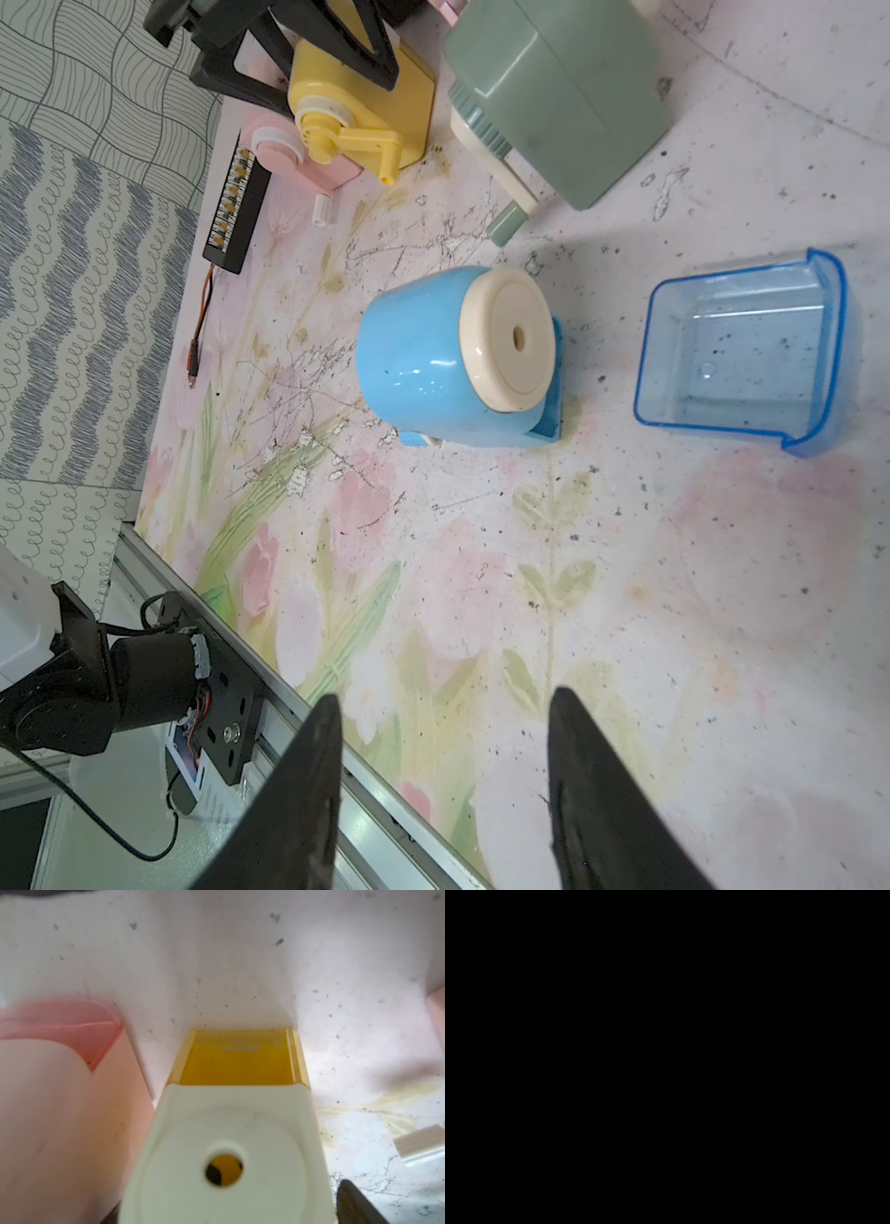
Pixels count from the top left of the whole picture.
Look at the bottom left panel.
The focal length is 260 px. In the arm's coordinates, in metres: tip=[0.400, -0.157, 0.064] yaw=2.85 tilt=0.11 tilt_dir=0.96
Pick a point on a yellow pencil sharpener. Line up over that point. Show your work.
Yellow pencil sharpener: pixel (226, 1176)
Spot straight below the gripper: (246, 1101)
Gap right in the picture: about -0.003 m
Gap up in the picture: about 0.036 m, ignoring height (the point only appears below the landing spot because of the viewpoint)
Picture right, in the arm's axes = (cos(yaw), sin(yaw)) = (cos(2.85), sin(2.85)) = (-0.958, 0.287)
Picture up, in the arm's axes = (-sin(yaw), cos(yaw)) = (-0.287, -0.958)
Move = gap right * picture right + gap up * picture up = -0.003 * (-0.958, 0.287) + 0.036 * (-0.287, -0.958) = (-0.007, -0.035) m
New position = tip + move = (0.400, -0.157) + (-0.007, -0.035) = (0.393, -0.192) m
Distance to move = sqrt((-0.007)^2 + (-0.035)^2) = 0.036 m
Lined up to begin with (within 0.02 m)? 0.036 >= 0.02, so no
